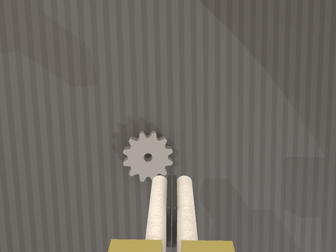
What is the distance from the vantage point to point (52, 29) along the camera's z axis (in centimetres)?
20.9

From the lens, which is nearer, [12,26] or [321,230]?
[12,26]

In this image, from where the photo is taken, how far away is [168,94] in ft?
0.73

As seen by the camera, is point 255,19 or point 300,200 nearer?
point 255,19

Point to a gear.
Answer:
(145, 163)

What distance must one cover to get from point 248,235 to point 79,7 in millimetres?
232

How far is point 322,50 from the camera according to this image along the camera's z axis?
0.23 meters

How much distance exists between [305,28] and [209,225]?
0.593 feet

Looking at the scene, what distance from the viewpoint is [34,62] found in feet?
0.69

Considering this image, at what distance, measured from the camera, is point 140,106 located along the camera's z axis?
221 mm

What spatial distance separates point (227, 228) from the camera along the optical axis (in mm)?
239

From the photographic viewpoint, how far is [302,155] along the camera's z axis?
0.24m

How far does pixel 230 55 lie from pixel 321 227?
0.17 meters

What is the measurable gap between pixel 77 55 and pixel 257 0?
0.482 feet

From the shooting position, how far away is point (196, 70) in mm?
221

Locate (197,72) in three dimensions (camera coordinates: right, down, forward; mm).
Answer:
(23, -43, 221)

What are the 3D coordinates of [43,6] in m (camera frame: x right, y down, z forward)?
(-0.093, -0.089, 0.207)

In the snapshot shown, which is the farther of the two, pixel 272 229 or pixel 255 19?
pixel 272 229
